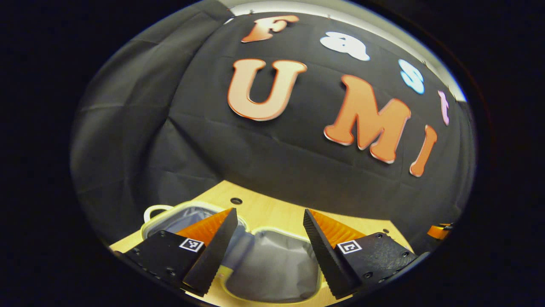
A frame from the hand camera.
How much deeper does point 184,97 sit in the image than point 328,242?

Something like 50.7 centimeters.

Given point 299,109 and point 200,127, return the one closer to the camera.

Point 299,109 is the nearer one.

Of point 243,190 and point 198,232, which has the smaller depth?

Pretty sure it's point 198,232.

